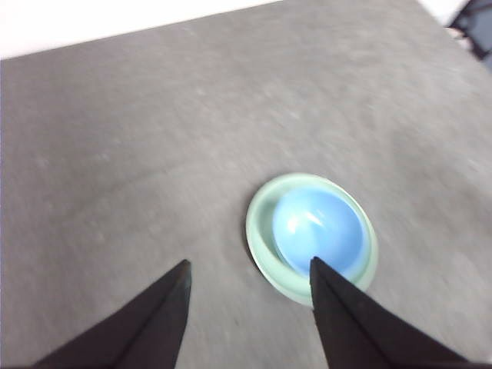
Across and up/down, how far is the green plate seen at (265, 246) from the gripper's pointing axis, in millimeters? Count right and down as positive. 19, 190
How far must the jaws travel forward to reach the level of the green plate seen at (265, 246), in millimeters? 338
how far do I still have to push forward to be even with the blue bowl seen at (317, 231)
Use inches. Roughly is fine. 15
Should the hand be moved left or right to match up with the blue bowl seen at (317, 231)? right
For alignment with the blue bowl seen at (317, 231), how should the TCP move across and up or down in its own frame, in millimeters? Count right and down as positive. 100, 186
